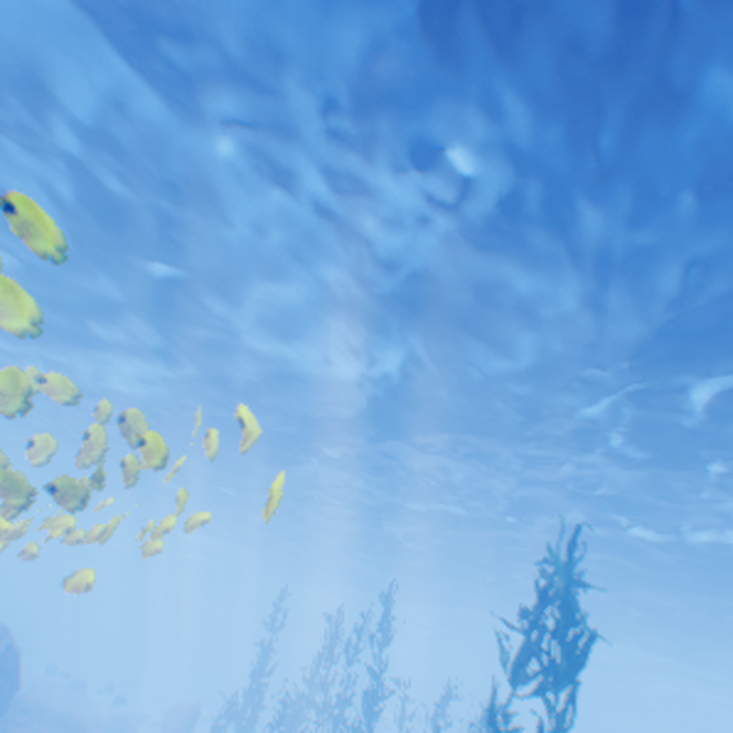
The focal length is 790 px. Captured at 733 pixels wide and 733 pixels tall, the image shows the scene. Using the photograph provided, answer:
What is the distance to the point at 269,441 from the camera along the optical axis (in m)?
30.0

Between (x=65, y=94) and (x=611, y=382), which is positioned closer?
(x=65, y=94)

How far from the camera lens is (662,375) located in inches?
681

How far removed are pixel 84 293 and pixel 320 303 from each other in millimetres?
7839

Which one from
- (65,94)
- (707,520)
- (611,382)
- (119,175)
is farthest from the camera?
(707,520)

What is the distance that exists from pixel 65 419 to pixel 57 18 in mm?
25724

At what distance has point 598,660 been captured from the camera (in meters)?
52.3

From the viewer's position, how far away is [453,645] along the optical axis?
220 ft

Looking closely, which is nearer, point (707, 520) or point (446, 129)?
point (446, 129)

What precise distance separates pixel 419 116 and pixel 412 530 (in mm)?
25594

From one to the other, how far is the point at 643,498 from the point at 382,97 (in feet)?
53.3

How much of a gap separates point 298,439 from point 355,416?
437cm

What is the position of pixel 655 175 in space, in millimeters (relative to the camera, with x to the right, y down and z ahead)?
(4427, -2845, 12338)

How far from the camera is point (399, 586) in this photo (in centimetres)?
4926

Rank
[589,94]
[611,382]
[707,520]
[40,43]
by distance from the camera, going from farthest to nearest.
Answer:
[707,520]
[611,382]
[40,43]
[589,94]

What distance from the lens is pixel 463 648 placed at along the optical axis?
6669 cm

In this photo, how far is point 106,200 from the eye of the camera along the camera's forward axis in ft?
58.6

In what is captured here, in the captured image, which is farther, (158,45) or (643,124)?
(158,45)

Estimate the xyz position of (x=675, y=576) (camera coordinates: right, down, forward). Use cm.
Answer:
(1216, 837, 3016)

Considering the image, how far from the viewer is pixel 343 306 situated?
18878 mm

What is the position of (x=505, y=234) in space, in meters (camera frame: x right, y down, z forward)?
(2.55, -2.33, 14.69)

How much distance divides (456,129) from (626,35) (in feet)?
9.96

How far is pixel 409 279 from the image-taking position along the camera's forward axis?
55.7ft
